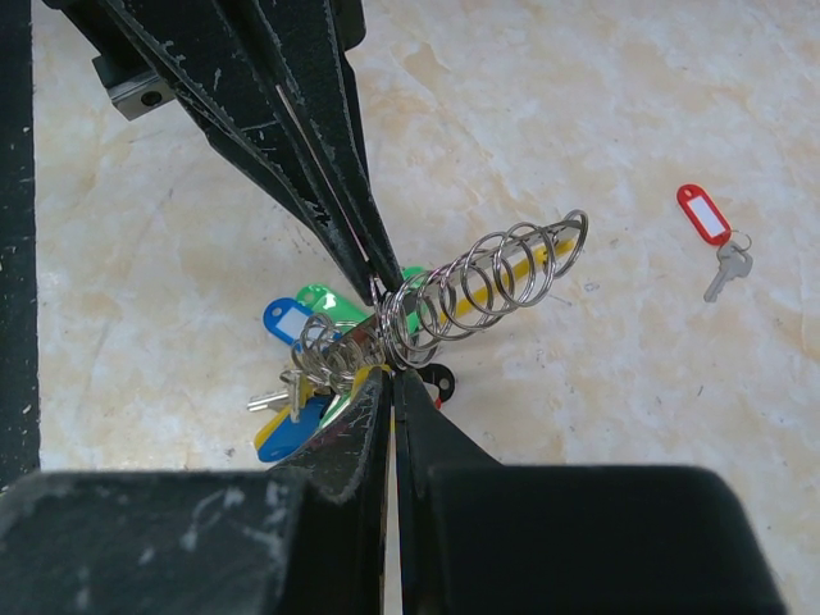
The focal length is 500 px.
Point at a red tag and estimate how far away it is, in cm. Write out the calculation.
Location: (701, 210)
Opposite edges: (684, 186), (724, 243)
Apparent size = √((724 - 684)² + (243 - 186)²) = 70 px
Actual size ≈ 4.8 cm
Depth = focal length · actual size / apparent size = 500 · 4.8 / 70 = 34.3 cm
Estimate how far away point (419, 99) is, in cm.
33.7
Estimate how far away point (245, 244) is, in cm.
28.5
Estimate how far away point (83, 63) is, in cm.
30.4
